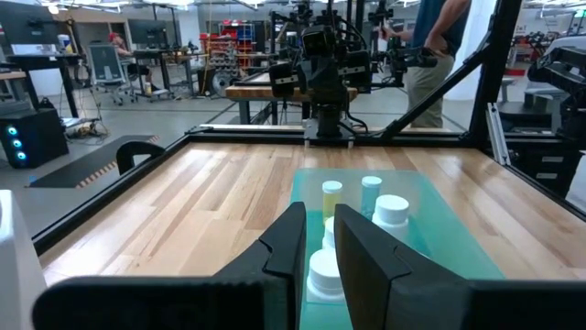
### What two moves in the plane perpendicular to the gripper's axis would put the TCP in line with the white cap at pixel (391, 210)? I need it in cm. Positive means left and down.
(-9.6, 10.2)

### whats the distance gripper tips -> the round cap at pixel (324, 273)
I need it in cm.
14.3

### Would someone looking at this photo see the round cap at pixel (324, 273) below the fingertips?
yes

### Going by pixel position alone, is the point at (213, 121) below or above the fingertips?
above

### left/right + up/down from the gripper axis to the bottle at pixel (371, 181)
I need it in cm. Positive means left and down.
(-9.6, 10.6)

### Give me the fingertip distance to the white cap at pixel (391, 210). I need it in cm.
24.3

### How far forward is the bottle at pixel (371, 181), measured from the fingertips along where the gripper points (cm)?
28.8

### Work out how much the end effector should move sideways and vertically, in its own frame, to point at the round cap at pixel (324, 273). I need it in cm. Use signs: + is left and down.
(-1.3, 10.5)

